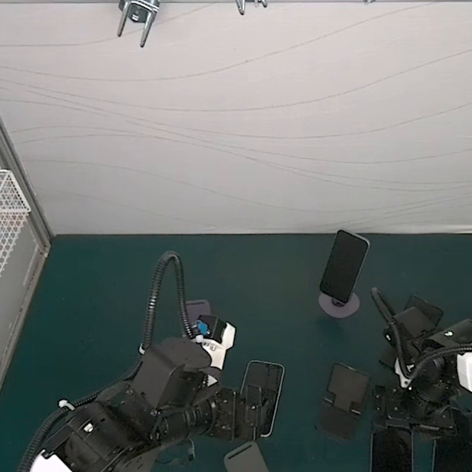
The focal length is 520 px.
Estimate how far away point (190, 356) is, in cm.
54.7
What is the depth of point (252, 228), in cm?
127.5
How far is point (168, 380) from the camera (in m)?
0.51
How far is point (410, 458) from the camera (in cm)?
89.3
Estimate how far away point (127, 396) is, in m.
0.54
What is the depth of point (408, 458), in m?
0.89
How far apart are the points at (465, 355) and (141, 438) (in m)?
0.38
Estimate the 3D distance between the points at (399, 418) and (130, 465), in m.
0.43
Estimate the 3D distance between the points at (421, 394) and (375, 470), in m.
0.21
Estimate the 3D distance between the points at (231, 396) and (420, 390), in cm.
28.6
